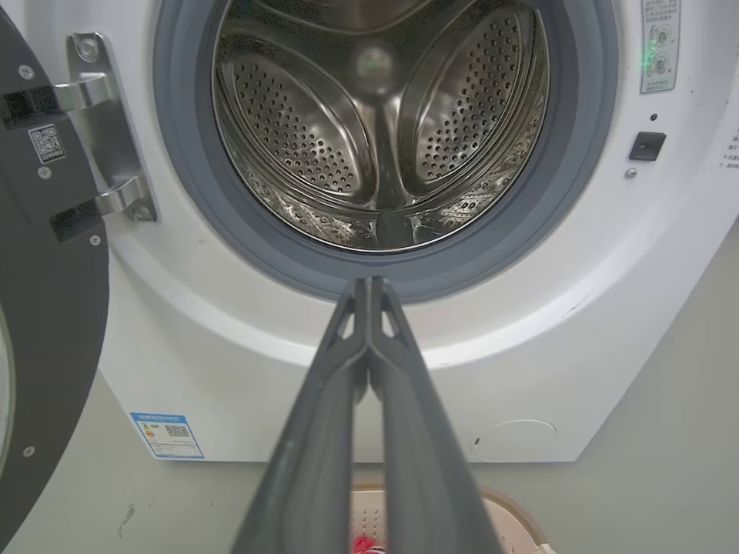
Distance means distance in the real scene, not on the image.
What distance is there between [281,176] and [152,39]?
0.452m

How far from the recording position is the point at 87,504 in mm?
521

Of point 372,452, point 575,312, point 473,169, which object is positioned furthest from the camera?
point 473,169

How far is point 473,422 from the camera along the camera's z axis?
0.481 meters

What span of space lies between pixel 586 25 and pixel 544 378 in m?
0.345

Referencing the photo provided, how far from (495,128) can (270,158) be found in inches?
16.02

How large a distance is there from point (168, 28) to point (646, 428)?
0.823 metres

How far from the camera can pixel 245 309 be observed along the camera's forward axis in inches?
15.46

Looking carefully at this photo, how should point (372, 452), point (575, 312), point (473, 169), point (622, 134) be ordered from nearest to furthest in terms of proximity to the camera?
1. point (622, 134)
2. point (575, 312)
3. point (372, 452)
4. point (473, 169)

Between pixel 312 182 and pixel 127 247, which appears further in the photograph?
pixel 312 182

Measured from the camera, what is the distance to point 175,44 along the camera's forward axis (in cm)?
24.9

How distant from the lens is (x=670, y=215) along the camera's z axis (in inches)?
11.91

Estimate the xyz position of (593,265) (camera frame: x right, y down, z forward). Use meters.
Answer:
(0.211, -0.011, 0.351)

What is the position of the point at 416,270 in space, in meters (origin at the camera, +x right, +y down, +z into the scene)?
(0.048, -0.006, 0.390)

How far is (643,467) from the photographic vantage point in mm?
567

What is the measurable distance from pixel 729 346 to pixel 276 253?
960mm

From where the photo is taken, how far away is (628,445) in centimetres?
59.5

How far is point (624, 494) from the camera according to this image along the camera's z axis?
1.754 feet

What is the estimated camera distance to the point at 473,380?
42.8cm

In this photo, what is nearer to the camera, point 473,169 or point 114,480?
point 114,480

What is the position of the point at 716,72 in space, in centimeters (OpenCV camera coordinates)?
(24.2, -14.3, 24.4)

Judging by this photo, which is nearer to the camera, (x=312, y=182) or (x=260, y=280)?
(x=260, y=280)

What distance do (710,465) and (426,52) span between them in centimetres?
79.0
